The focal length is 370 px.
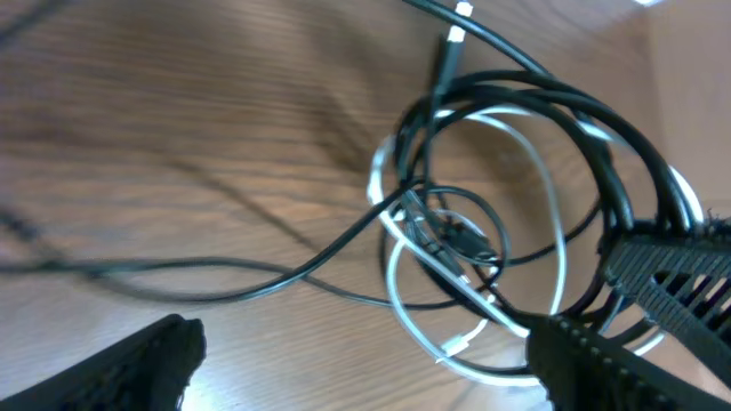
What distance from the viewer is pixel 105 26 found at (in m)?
0.227

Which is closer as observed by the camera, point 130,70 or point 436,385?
point 130,70

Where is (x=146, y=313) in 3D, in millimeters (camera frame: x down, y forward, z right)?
(66, 226, -136)

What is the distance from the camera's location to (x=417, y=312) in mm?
346

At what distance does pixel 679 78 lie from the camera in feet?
2.311

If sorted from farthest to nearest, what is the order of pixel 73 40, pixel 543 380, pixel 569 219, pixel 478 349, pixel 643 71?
pixel 643 71, pixel 569 219, pixel 478 349, pixel 73 40, pixel 543 380

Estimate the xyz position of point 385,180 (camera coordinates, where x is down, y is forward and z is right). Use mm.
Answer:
(-22, 332, 15)

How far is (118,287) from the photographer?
0.718ft

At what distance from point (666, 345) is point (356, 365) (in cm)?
57.3

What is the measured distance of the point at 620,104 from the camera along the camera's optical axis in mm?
649

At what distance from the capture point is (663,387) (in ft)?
0.201

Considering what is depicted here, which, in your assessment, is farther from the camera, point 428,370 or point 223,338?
point 428,370

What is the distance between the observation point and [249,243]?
0.869ft

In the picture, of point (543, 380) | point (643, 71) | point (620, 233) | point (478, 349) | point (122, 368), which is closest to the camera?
point (122, 368)

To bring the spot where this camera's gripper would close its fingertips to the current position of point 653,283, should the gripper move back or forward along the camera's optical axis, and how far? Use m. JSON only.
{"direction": "forward", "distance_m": 0.022}

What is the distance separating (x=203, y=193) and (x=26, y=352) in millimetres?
123

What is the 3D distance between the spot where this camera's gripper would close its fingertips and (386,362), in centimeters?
24.8

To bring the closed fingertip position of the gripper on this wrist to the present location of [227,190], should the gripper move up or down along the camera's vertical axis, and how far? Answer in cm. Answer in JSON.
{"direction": "up", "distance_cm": 4.5}

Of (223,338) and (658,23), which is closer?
(223,338)

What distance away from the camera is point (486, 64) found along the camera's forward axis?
440 millimetres

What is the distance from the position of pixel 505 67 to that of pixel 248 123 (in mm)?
340

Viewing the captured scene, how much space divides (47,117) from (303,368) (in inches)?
9.00

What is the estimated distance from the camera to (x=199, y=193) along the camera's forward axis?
0.817ft

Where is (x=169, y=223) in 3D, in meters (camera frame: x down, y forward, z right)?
(0.011, 0.237, -0.128)

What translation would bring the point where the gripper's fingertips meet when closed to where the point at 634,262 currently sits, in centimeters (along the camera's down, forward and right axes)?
(-1.5, 2.5, 8.8)

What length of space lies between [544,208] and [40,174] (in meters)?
0.495

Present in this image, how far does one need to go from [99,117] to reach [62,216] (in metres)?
0.062
